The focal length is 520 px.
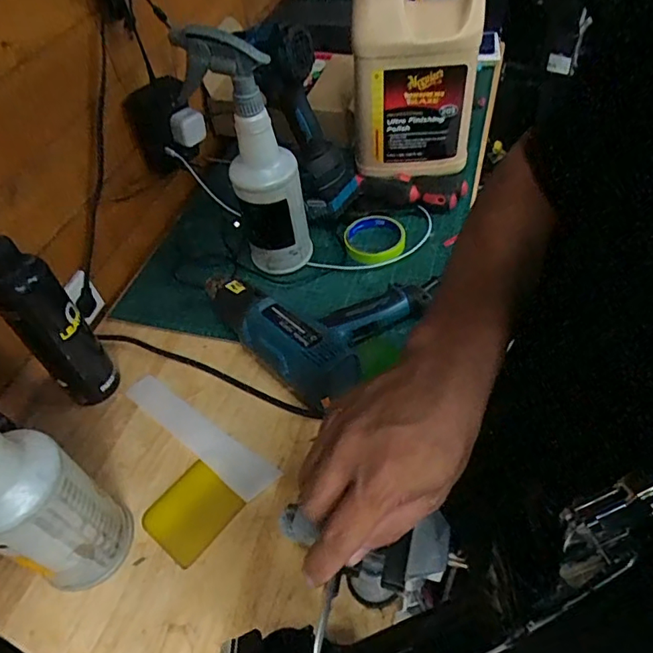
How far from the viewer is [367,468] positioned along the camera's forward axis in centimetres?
26.5

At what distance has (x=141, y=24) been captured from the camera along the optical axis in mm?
775

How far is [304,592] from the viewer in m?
0.466

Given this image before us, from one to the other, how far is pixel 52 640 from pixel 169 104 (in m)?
0.648

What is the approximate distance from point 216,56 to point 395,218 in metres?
0.346

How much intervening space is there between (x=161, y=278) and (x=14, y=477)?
0.395 meters

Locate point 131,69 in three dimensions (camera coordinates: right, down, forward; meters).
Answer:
(-0.287, -0.379, 0.767)

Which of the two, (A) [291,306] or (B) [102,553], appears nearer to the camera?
(B) [102,553]

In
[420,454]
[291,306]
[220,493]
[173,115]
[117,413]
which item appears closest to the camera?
[420,454]

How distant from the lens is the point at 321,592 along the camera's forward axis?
46.2 cm

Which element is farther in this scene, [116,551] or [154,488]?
[154,488]

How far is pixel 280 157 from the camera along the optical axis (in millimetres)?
600

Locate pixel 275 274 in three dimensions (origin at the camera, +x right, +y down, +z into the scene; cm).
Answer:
(-6.9, -7.1, 70.7)

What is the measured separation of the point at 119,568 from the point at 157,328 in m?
0.294

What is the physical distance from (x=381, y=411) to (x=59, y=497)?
0.273 meters

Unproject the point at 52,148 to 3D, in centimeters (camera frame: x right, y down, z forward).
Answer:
(-33.6, -21.9, 63.9)

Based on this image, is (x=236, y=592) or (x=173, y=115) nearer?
(x=236, y=592)

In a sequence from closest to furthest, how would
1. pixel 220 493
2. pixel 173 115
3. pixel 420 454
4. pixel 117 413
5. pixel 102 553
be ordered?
pixel 420 454
pixel 102 553
pixel 220 493
pixel 117 413
pixel 173 115

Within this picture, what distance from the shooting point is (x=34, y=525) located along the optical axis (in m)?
0.386

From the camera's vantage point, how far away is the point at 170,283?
2.369ft

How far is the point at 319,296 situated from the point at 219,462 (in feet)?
0.841

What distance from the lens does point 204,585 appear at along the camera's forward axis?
0.476m

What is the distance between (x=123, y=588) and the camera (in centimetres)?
48.0
